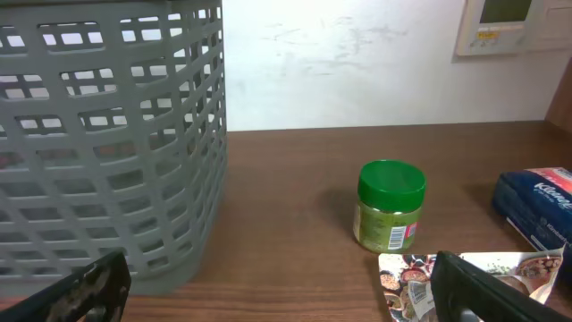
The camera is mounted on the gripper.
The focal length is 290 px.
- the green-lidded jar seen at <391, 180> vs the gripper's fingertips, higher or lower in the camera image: higher
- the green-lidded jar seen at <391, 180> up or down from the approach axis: down
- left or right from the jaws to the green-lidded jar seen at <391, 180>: right
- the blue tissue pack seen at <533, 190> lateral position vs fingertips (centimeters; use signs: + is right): 27.0
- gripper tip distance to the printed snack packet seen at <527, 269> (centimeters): 23.7
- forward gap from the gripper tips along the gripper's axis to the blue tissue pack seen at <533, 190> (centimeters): 20.0
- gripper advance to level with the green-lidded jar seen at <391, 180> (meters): 0.181
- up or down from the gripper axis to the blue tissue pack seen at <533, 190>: down
